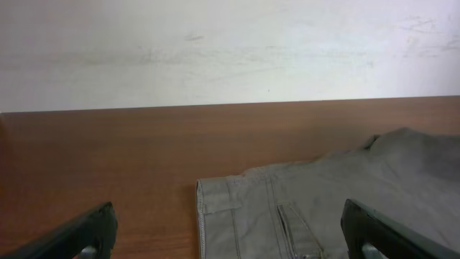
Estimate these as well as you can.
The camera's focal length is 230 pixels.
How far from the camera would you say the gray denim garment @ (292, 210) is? 318 millimetres
